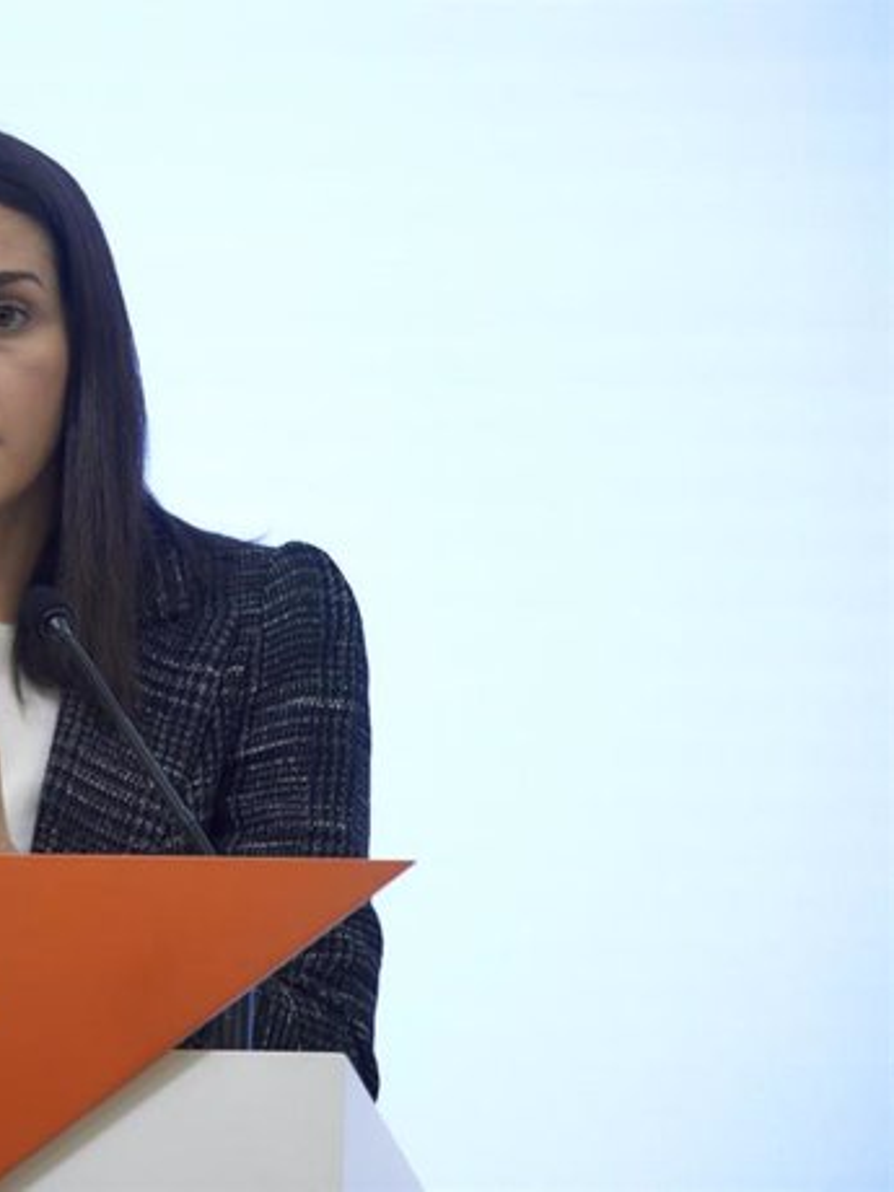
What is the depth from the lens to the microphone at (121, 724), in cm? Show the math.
Opposite edges: (50, 585), (242, 1048)
Real size across the line of sight ≈ 25.6 cm
Size in pixels = √((242 − 50)² + (1048 − 585)²) = 501 px
Focal length ≈ 8430 px
Distance = focal length × real size ÷ size in pixels = 8430 × 25.6 ÷ 501 = 430.8 cm
